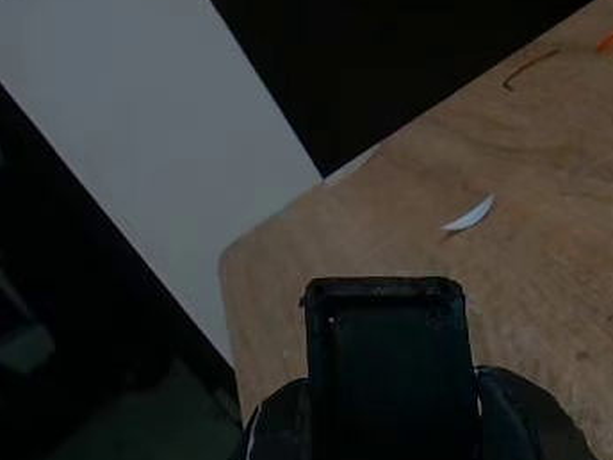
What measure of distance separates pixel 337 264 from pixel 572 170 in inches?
6.03

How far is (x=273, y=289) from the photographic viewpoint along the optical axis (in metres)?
0.48

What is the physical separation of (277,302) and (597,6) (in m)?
0.40

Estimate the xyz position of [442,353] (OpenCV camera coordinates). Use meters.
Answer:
(0.021, 0.019, 0.106)

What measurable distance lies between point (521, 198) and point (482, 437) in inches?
12.66

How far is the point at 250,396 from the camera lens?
0.36 meters

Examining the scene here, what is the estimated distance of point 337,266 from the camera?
45.5 centimetres

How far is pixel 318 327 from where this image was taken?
10.9 cm

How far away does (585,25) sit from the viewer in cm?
61.9

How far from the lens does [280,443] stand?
85 millimetres

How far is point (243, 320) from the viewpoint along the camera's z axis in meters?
0.47

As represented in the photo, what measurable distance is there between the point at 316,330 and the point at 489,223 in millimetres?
302

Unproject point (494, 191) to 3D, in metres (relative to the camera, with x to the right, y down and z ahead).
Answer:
(0.113, -0.023, 0.429)

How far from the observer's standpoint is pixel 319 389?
105mm

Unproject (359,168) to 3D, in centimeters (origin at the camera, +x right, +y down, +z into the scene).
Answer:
(4.6, -5.1, 61.8)

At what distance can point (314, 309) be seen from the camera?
0.359 ft

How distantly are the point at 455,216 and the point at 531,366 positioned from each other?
17.4 cm
